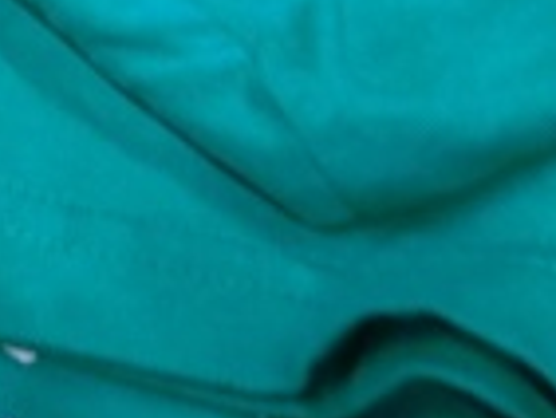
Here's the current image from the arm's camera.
<question>Roughly how far is pixel 116,57 from pixel 392,143 in the actual scene? [millimetres] Tell me briefly.</question>
<answer>Estimated: 34 mm.</answer>
<question>How far from the camera would you say pixel 191,163 is? [millimetres] Tell me briefly.</question>
<answer>98 mm, roughly.</answer>
<question>What distance is there between pixel 49,289 and pixel 510,108? [millimetres] Tell me briefly.</question>
<answer>About 54 mm.</answer>
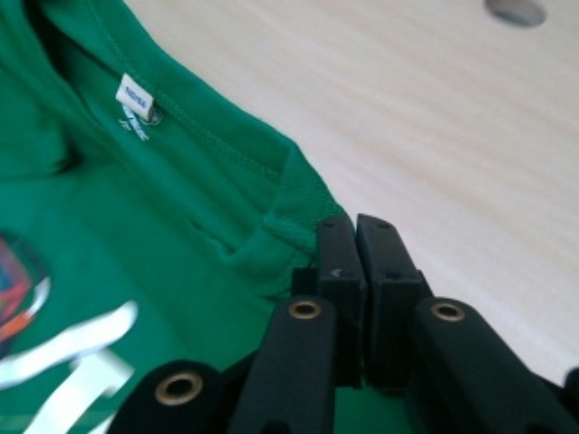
<question>Roughly how far is pixel 391,330 from pixel 574,172 in the actual scene? [millimetres] Tell me briefly.</question>
<answer>Estimated: 212 mm.</answer>
<question>How far from the camera would you say pixel 391,330 is? [millimetres] Tell me briefly.</question>
<answer>73 mm, roughly.</answer>
<question>What distance is there between pixel 471,161 and pixel 377,196? [millimetres] Tell me briefly.</question>
<answer>About 64 mm.</answer>
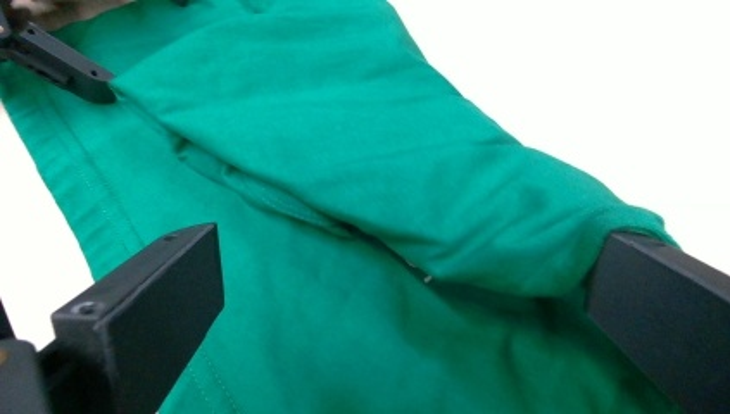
<question>Roughly how far is pixel 327,131 from pixel 173,140 in the actual scene? [millimetres] Tell me briefly.</question>
<answer>Estimated: 82 mm.</answer>
<question>How far from the camera would you say pixel 691,304 is? [millimetres] Tell me briefly.</question>
<answer>67 mm, roughly.</answer>
<question>What distance is there between pixel 503,49 and pixel 711,75? [millimetres] Tell me briefly.</question>
<answer>About 116 mm.</answer>
